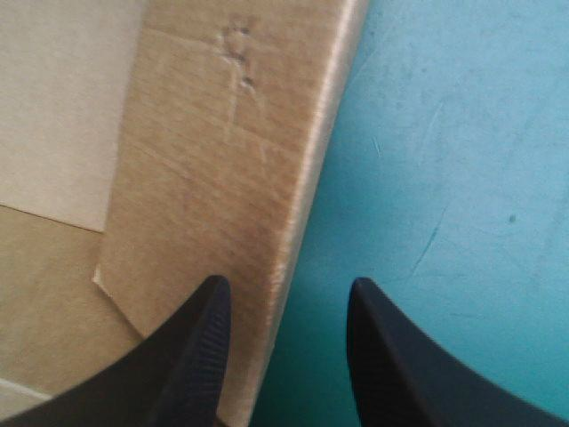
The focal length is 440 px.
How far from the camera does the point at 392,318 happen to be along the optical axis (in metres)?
0.095

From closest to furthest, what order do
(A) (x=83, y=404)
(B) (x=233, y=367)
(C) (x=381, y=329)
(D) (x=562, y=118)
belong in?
1. (A) (x=83, y=404)
2. (C) (x=381, y=329)
3. (B) (x=233, y=367)
4. (D) (x=562, y=118)

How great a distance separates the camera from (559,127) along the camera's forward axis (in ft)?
0.697

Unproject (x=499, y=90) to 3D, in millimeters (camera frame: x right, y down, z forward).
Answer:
(104, -49, 213)

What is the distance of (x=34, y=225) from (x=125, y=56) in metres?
0.103

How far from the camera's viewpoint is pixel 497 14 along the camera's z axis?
0.688 feet

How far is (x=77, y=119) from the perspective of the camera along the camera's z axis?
9.29 inches

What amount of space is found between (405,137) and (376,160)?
1.8 cm

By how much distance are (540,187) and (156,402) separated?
0.213 m

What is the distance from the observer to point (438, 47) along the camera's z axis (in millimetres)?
214

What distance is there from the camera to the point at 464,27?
212 millimetres

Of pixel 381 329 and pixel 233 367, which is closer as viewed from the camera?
pixel 381 329

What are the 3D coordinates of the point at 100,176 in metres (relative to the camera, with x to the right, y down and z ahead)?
(-0.099, -0.009, 0.239)

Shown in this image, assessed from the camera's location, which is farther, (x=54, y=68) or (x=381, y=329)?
(x=54, y=68)

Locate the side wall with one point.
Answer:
(205,151)

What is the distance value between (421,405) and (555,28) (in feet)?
0.684

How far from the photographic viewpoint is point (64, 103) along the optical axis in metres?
0.236

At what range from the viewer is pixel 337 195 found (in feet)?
0.752
